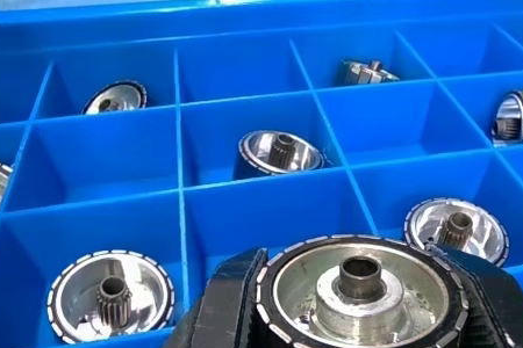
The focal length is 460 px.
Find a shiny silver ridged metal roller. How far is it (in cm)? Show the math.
Location: (364, 314)
Endpoints: (263, 344), (458, 344)
Apparent span = 458 − 263 = 195 px
Actual span ≈ 3.0 cm
Distance = focal length × actual span ÷ apparent span = 460 × 3.0 ÷ 195 = 7.1 cm
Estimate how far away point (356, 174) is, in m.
0.154
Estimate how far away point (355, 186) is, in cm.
14.8
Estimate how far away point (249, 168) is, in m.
0.166
